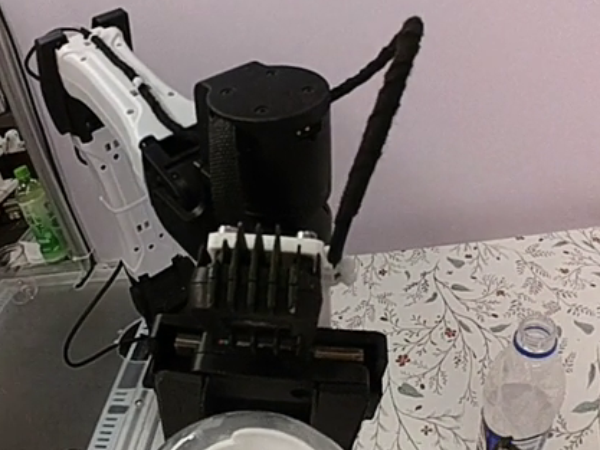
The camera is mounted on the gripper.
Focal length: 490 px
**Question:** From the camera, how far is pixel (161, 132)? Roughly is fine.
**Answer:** ~0.31 m

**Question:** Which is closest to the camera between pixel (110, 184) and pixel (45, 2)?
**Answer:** Pixel (110, 184)

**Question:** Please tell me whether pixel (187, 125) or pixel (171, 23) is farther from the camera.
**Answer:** Pixel (171, 23)

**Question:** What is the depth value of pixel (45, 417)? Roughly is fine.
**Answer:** ~0.58 m

